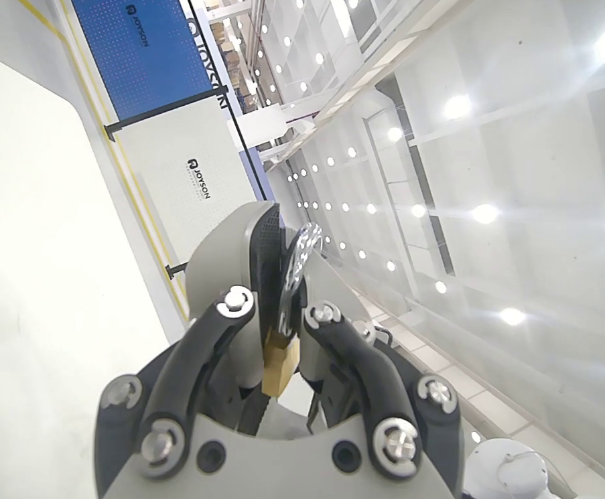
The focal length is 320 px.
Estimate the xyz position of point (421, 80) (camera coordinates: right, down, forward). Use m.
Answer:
(2.643, -3.766, 6.992)

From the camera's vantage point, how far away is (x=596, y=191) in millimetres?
5094

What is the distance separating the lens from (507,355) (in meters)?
7.934

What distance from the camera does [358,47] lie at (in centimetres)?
772.6

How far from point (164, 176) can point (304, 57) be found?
8.200m

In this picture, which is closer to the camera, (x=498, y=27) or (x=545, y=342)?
(x=498, y=27)

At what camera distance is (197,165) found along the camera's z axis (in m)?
2.906

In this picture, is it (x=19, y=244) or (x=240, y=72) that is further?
(x=240, y=72)

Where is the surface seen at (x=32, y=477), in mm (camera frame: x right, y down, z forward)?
(-203, 173, 222)

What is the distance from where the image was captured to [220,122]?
286.6cm

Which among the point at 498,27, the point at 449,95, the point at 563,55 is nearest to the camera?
the point at 563,55

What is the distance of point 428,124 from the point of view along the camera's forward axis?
24.014 feet

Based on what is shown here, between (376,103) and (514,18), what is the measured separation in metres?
3.643

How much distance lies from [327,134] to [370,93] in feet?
7.283

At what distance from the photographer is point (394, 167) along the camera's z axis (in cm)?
862.8

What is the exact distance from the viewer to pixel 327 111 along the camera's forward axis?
9.344 meters

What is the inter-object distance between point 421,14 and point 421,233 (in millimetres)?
5070

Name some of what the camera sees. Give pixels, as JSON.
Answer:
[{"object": "key", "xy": [293, 276]}, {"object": "brass lock", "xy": [280, 366]}]
